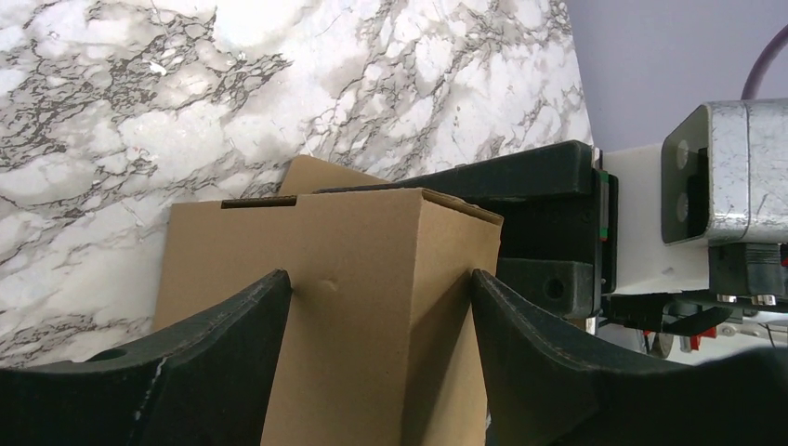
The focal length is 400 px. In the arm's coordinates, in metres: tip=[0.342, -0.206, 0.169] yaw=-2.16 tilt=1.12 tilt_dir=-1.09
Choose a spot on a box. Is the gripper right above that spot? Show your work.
Box: at (378, 251)
Going straight down, the gripper lands at: (378, 278)
Error right in the picture ≈ -0.016 m
Error up in the picture ≈ 0.010 m
Picture right, in the arm's axes = (cos(yaw), sin(yaw)) = (cos(-2.16), sin(-2.16)) = (-0.556, -0.831)
Picture up, in the arm's axes = (-sin(yaw), cos(yaw)) = (0.831, -0.556)
Move = error right × picture right + error up × picture up = -0.016 × (-0.556, -0.831) + 0.010 × (0.831, -0.556) = (0.017, 0.008) m
Goal = tip + move = (0.342, -0.206) + (0.017, 0.008) = (0.359, -0.198) m
Distance to move = √(0.017² + 0.008²) = 0.019 m
Lined up (within 0.02 m)? 0.019 < 0.02, so yes
